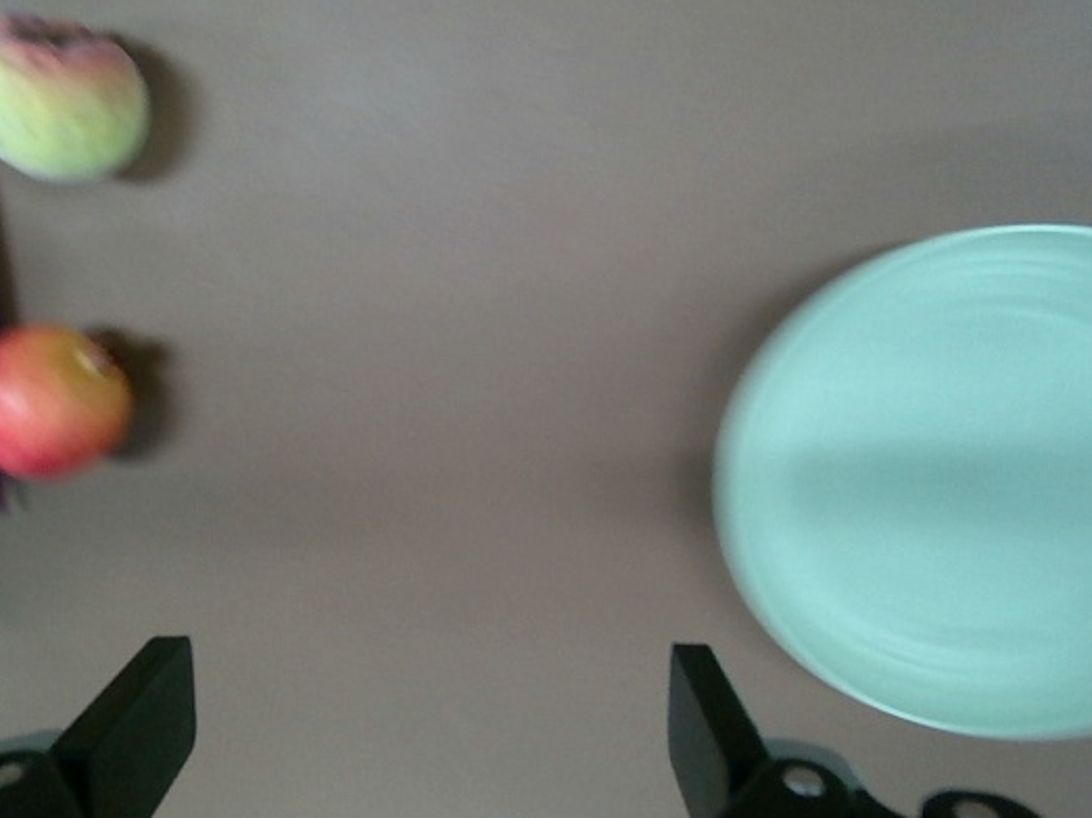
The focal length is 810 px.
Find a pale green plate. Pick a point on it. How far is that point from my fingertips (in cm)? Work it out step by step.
Where the fingertips would meet: at (438, 658), depth ≈ 16.4 cm
Pale green plate: at (957, 478), depth ≈ 35.4 cm
Forward = object depth - fingertip depth = 35.4 - 16.4 = 19.0 cm
Right of the fingertips ≈ 21.6 cm
Down from the fingertips ≈ -0.9 cm
Total distance = sqrt(forward^2 + right^2 + down^2) = sqrt(19.0^2 + 21.6^2 + (-0.9)^2) = 28.8 cm
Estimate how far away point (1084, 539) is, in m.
0.347
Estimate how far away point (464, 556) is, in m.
0.427
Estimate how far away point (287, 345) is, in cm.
42.5
